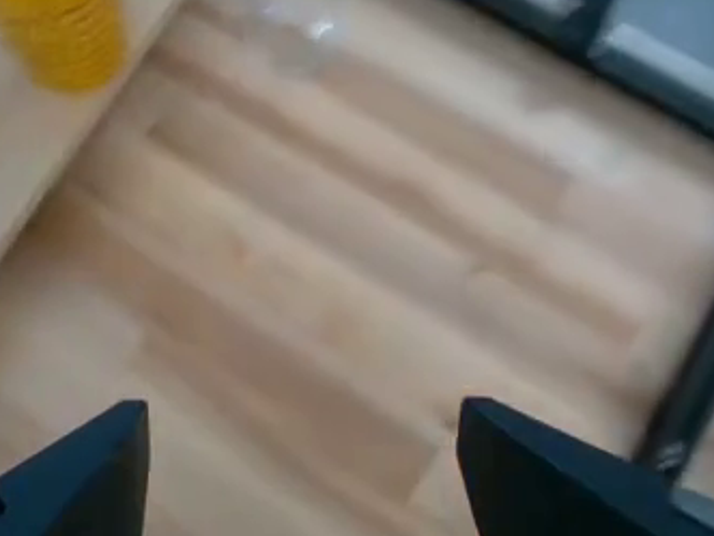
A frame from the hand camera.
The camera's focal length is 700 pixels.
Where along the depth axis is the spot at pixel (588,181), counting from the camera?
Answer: Approximately 44.8cm.
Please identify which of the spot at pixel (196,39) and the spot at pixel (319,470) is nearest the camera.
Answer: The spot at pixel (319,470).
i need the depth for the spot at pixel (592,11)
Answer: Approximately 44.5cm.
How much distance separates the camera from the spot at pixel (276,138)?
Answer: Approximately 42.9cm.
